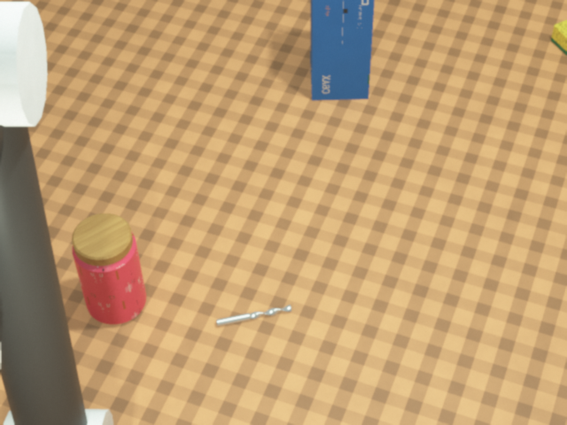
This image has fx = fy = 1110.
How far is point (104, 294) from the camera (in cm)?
120.0
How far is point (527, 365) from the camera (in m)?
1.210
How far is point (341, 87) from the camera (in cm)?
145.7
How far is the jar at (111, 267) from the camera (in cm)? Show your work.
Actual size ≈ 6.6 cm
Endpoints: (79, 276), (139, 260)
Apparent size = sqrt((139 - 79)^2 + (276 - 260)^2) = 62 px
Depth = focal length * actual size / apparent size = 1110 * 6.6 / 62 = 118.2 cm
